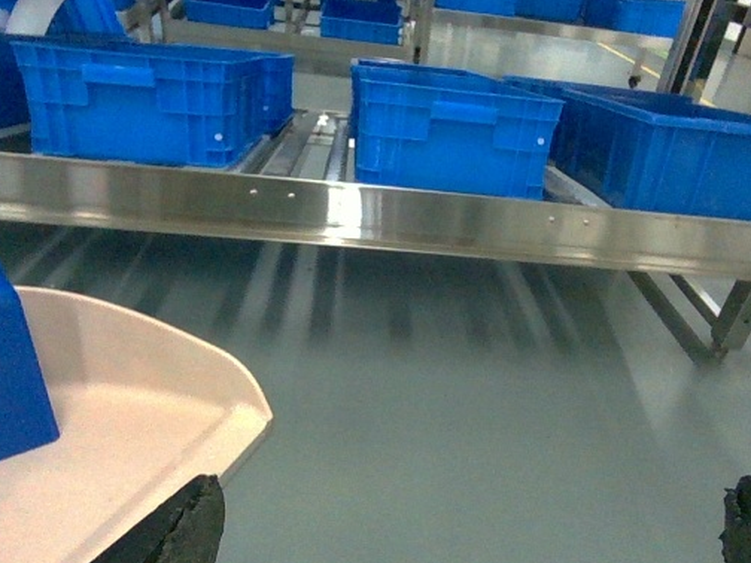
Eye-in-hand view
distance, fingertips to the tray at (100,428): 24 cm.
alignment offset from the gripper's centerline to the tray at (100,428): 15 cm left and 11 cm down.
